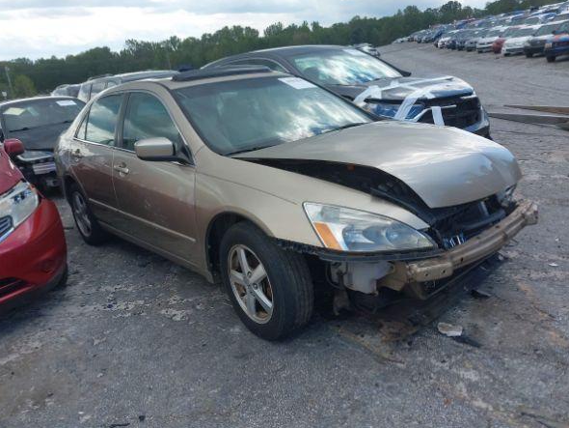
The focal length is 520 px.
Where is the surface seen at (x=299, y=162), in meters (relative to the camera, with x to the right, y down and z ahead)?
(0.09, -0.31, 3.16)

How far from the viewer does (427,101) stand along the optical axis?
6224mm

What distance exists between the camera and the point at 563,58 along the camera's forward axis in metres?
21.9

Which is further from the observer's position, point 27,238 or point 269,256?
point 27,238

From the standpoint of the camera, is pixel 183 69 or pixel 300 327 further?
pixel 183 69

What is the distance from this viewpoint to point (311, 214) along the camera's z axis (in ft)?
9.24

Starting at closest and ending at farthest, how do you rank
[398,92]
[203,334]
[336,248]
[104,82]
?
[336,248]
[203,334]
[398,92]
[104,82]

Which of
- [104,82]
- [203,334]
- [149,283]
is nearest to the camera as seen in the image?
[203,334]

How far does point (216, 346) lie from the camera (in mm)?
3306

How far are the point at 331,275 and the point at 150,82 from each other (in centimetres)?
231

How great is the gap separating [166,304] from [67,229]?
298cm

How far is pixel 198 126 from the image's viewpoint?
3.65 metres

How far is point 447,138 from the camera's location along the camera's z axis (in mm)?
3463

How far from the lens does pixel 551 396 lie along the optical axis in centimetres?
254

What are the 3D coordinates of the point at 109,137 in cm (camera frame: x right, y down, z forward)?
(-153, -67, 455)

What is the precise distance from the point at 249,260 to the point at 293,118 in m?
1.28

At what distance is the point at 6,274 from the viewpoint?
359cm

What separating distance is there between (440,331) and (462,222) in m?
0.68

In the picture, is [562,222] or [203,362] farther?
[562,222]

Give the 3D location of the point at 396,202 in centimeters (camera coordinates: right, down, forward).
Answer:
(60, -6, 281)

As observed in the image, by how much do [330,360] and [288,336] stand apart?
1.03 feet

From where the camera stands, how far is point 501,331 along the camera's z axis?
3098 mm

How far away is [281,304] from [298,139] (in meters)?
1.27
